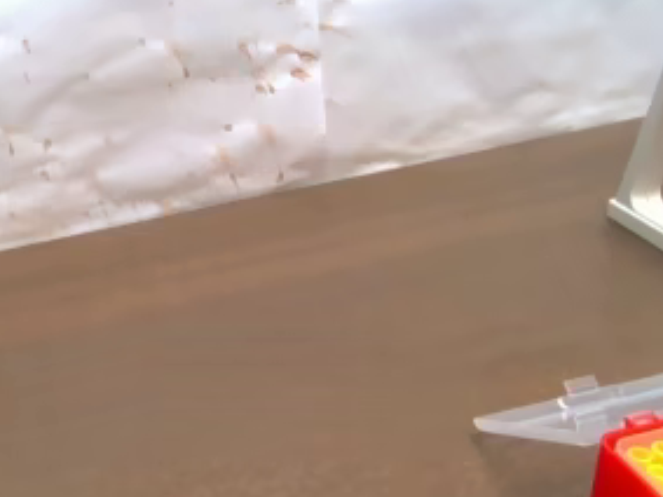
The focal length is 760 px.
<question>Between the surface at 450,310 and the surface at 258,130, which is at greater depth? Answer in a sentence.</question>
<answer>Looking at the surface at 450,310 and the surface at 258,130, the one further back is the surface at 258,130.</answer>
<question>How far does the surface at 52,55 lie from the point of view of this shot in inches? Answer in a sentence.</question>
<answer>In this image, the depth of the surface at 52,55 is roughly 21.4 in.</answer>
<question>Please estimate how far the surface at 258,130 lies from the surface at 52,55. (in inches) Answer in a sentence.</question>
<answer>In the real scene, the surface at 258,130 and the surface at 52,55 are separated by 6.9 in, point to point.</answer>
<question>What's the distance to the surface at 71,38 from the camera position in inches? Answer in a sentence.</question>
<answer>From the viewpoint of this photo, the surface at 71,38 is 21.4 in away.</answer>
